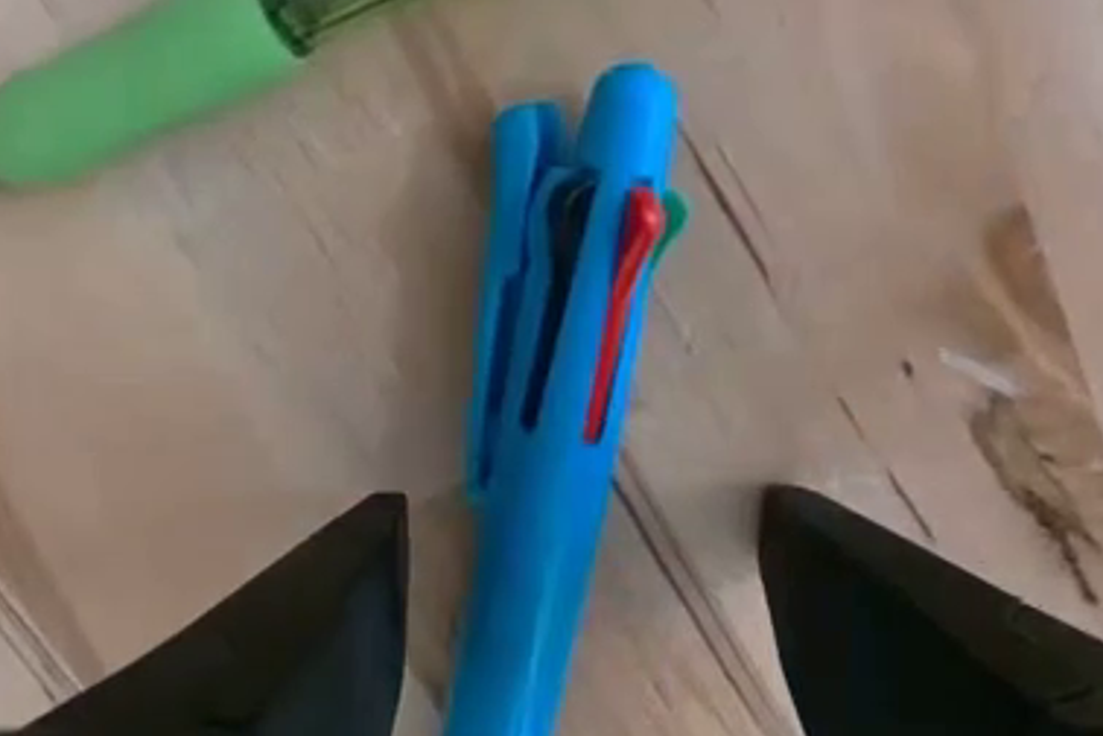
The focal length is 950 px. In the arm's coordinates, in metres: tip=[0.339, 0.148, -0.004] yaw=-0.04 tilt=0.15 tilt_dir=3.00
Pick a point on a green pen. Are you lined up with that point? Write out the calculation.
Green pen: pixel (246, 18)
Spot straight below the gripper: (587, 523)
Gap right in the picture: about -0.033 m
Gap up in the picture: about 0.055 m
Picture right, in the arm's axes = (cos(yaw), sin(yaw)) = (cos(-0.04), sin(-0.04)) = (0.999, -0.040)
Picture up, in the arm's axes = (-sin(yaw), cos(yaw)) = (0.040, 0.999)
Move = gap right * picture right + gap up * picture up = -0.033 * (0.999, -0.040) + 0.055 * (0.040, 0.999) = (-0.031, 0.056) m
Target = tip + move = (0.339, 0.148) + (-0.031, 0.056) = (0.308, 0.204) m
Distance to move = sqrt((-0.031)^2 + 0.056^2) = 0.064 m
Lined up (within 0.02 m)? 0.064 >= 0.02, so no
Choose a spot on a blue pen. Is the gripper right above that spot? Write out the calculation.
Blue pen: pixel (550, 392)
Spot straight below the gripper: (587, 523)
Gap right in the picture: about -0.004 m
Gap up in the picture: about 0.019 m
Picture right, in the arm's axes = (cos(yaw), sin(yaw)) = (cos(-0.04), sin(-0.04)) = (0.999, -0.040)
Picture up, in the arm's axes = (-sin(yaw), cos(yaw)) = (0.040, 0.999)
Move = gap right * picture right + gap up * picture up = -0.004 * (0.999, -0.040) + 0.019 * (0.040, 0.999) = (-0.003, 0.019) m
Target = tip + move = (0.339, 0.148) + (-0.003, 0.019) = (0.336, 0.167) m
Distance to move = sqrt((-0.003)^2 + 0.019^2) = 0.019 m
Lined up (within 0.02 m)? 0.019 < 0.02, so yes
